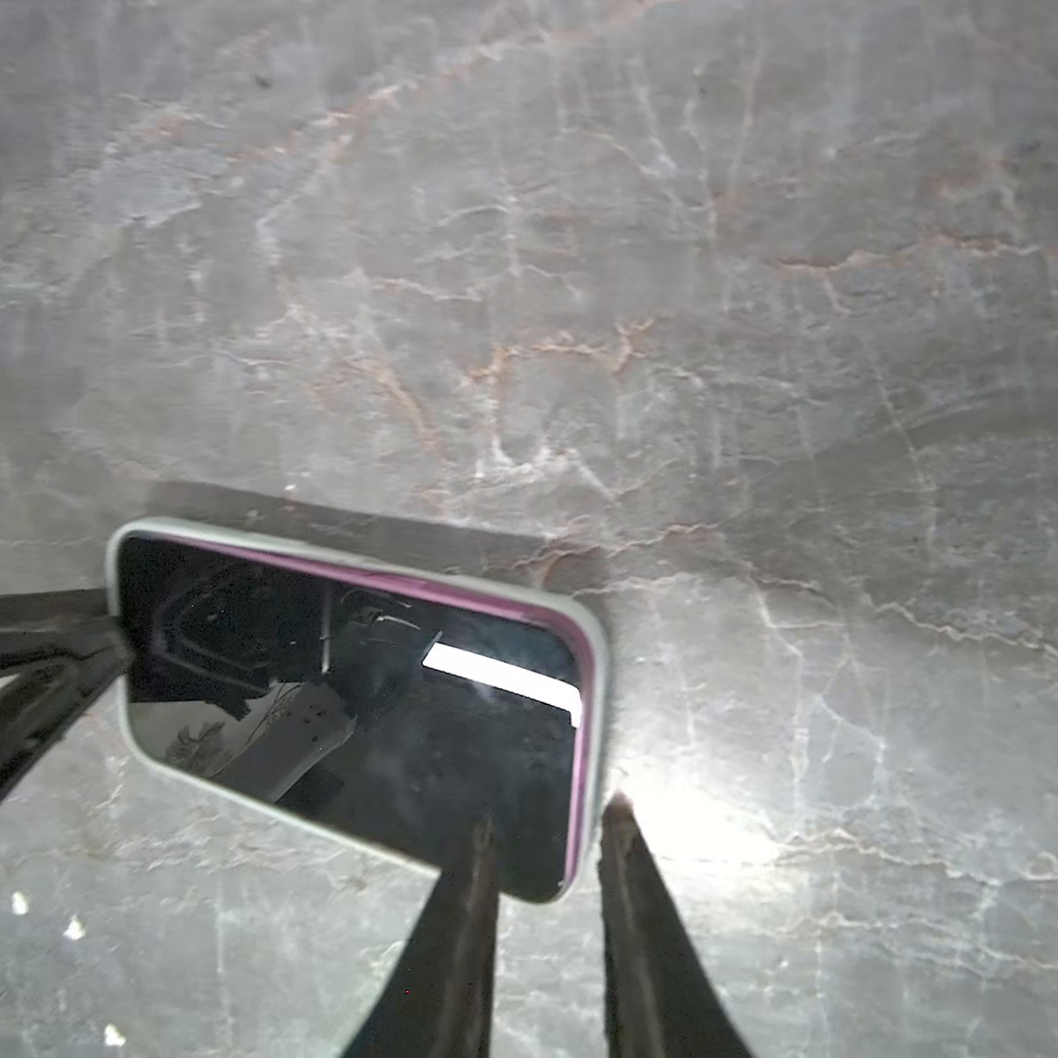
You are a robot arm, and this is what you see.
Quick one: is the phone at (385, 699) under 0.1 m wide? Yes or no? Yes.
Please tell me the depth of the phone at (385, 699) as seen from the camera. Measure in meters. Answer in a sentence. The range from the camera to the phone at (385, 699) is 0.158 m.
